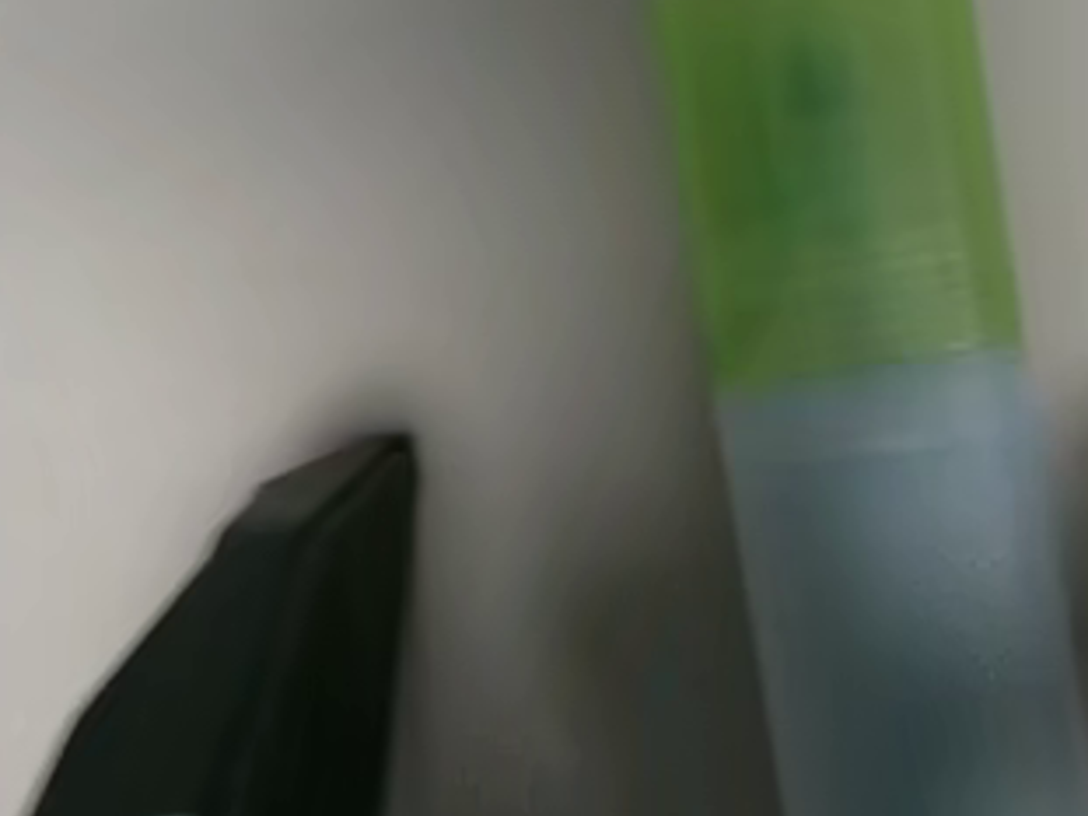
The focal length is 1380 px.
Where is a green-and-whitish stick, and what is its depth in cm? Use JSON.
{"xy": [872, 281], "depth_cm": 10.9}
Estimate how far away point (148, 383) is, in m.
0.120
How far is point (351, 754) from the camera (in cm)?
10.1
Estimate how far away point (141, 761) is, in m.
0.081
